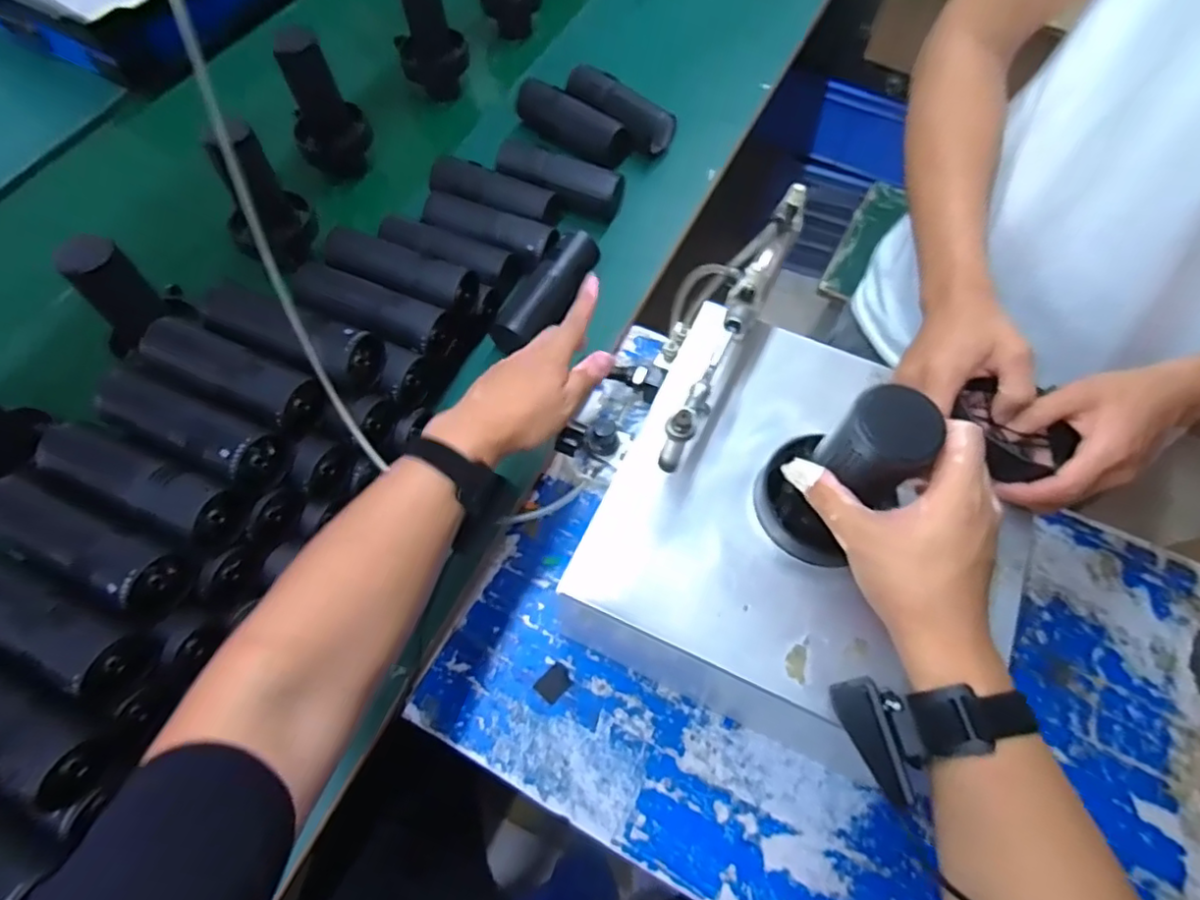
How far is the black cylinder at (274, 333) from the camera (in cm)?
54.0
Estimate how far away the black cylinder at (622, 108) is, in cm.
84.7
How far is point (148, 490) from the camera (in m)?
0.467
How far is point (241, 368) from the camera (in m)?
0.505
